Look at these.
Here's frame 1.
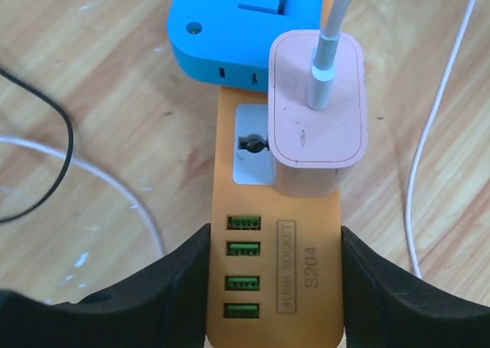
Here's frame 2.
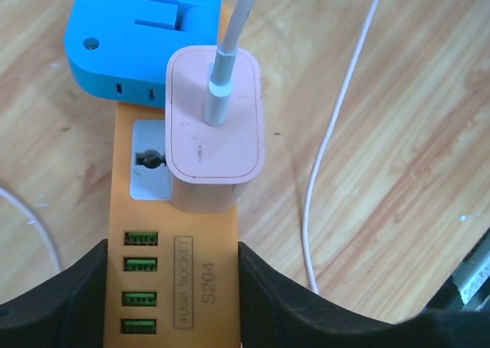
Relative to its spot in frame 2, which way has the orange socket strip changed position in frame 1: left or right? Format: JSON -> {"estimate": "right"}
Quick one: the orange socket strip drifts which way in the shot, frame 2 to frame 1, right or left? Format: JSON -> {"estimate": "right"}
